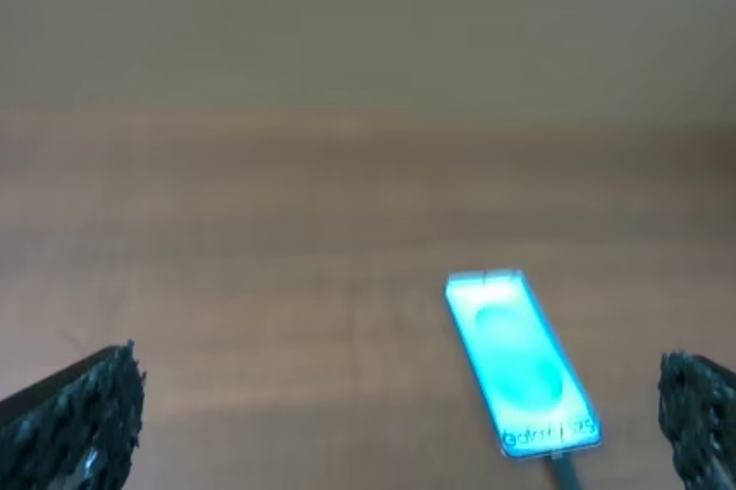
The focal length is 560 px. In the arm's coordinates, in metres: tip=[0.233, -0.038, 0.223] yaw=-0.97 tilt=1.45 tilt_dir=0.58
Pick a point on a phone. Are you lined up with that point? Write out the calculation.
Phone: at (539, 403)
Going straight down, the gripper lands: below the image
Offset right in the image ≈ 0.117 m
Offset up in the image ≈ 0.167 m
Image right, in the arm's axes = (cos(yaw), sin(yaw)) = (cos(-0.97), sin(-0.97)) = (0.565, -0.825)
Image up, in the arm's axes = (-sin(yaw), cos(yaw)) = (0.825, 0.565)
Move = offset right * image right + offset up * image up = 0.117 * (0.565, -0.825) + 0.167 * (0.825, 0.565) = (0.204, -0.002) m
New position = tip + move = (0.233, -0.038) + (0.204, -0.002) = (0.437, -0.040) m
Distance to move = sqrt(0.204^2 + (-0.002)^2) = 0.204 m
Lined up (within 0.02 m)? 0.204 >= 0.02, so no
